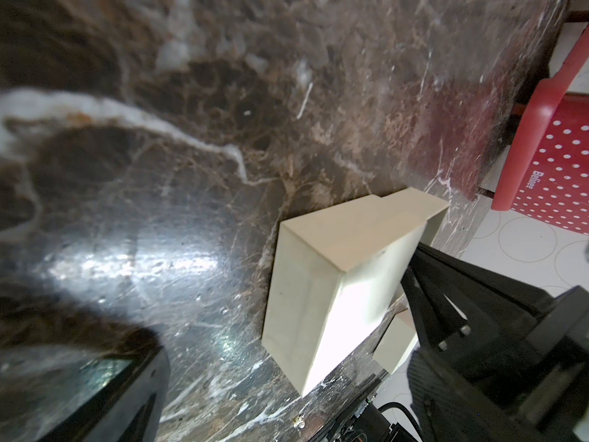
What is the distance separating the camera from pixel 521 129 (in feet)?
1.068

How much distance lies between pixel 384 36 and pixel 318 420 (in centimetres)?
42.6

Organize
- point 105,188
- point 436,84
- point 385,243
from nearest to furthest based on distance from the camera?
point 105,188, point 385,243, point 436,84

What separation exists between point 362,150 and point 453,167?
0.598 feet

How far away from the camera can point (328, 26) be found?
3.39 inches

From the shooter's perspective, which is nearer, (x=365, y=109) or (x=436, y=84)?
(x=365, y=109)

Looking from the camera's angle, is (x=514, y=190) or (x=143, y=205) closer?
(x=143, y=205)

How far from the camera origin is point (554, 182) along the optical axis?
0.362 m

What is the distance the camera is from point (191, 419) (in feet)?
0.438

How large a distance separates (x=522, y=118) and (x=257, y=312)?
0.389m

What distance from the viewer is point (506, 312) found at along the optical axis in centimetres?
12.5

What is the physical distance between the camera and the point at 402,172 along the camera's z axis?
0.183m

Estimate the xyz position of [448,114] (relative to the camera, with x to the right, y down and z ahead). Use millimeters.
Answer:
(117, -76, 192)

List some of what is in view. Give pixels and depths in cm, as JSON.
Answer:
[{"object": "matt cream card jewelry box", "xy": [318, 275], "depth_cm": 10.0}]

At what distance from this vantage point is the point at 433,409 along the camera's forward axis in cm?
8.3

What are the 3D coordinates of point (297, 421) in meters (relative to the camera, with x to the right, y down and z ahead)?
(0.003, 0.211, 0.277)

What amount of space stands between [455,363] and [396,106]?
0.136 meters

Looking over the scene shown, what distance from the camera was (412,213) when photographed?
0.147 meters
